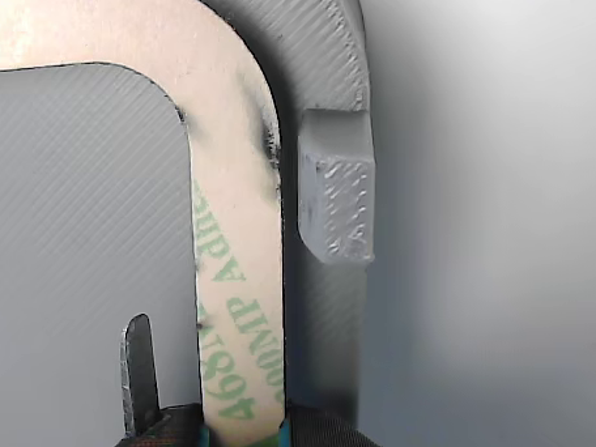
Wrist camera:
- For my depth test, please say which of the spot at pixel (446,439) and the spot at pixel (395,32) is the farther object.
= spot at pixel (446,439)
- In the actual world, the spot at pixel (506,114) is how far from the spot at pixel (424,422) (mm)? Leave out the unit.
= 69
- I'd like the distance from the camera to the spot at pixel (459,292). In mm, please. Leave out the unit.
= 177
- In three-dimensional space, how far apart are the spot at pixel (537,380) and the spot at pixel (395,32) (mm)? Leave out the unit.
= 79
- Compute the depth of the spot at pixel (506,114) in camera coordinates. In mm, please. Leave out the unit.
= 164
- What is the depth value of the spot at pixel (546,158) (mm)? Leave out the unit.
= 166
